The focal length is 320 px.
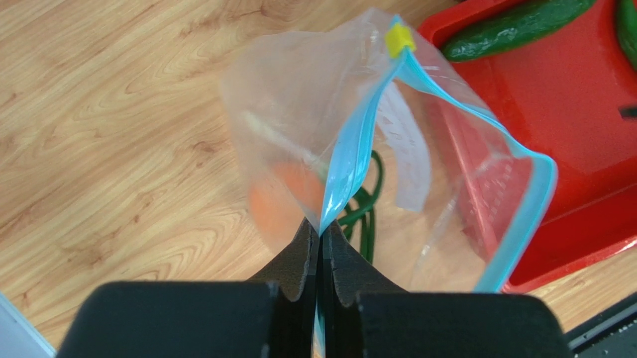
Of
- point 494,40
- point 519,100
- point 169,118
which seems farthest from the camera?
point 519,100

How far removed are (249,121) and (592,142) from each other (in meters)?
0.415

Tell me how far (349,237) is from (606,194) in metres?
0.335

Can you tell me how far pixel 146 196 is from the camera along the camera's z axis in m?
0.364

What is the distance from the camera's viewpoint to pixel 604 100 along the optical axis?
1.265 feet

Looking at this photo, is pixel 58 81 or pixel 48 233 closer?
pixel 58 81

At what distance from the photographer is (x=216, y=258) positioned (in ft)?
1.259

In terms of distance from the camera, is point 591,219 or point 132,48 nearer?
point 132,48

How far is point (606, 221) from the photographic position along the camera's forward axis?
37.7cm

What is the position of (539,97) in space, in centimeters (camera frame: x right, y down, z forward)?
(25.5, -10.0, 37.8)

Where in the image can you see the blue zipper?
(351, 156)

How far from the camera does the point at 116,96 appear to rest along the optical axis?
342 millimetres

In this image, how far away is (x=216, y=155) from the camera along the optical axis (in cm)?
36.2

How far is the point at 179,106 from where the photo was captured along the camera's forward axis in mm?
350

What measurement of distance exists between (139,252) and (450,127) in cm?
37.4

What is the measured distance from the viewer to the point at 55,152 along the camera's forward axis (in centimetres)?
34.7

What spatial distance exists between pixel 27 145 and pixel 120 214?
118 millimetres

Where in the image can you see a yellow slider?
[400,37]

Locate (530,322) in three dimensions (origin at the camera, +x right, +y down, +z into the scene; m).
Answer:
(0.020, 0.014, 0.031)
